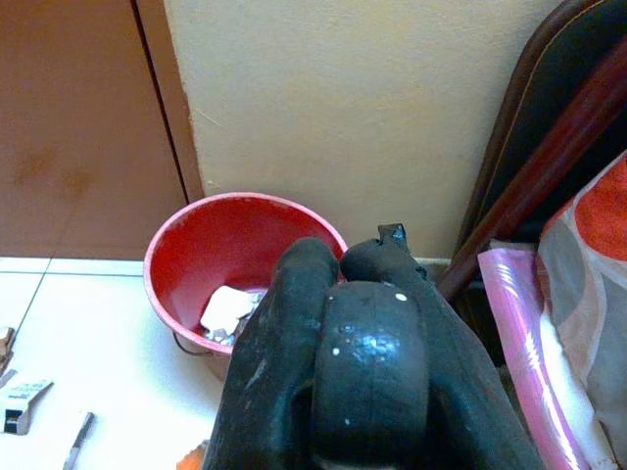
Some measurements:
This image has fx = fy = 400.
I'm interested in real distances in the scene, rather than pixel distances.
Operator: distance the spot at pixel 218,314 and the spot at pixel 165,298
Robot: Roughly 195 mm.
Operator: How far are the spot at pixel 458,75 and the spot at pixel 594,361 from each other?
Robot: Roughly 365 mm.
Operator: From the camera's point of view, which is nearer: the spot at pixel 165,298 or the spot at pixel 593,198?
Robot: The spot at pixel 593,198.
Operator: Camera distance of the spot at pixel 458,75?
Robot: Roughly 510 mm.
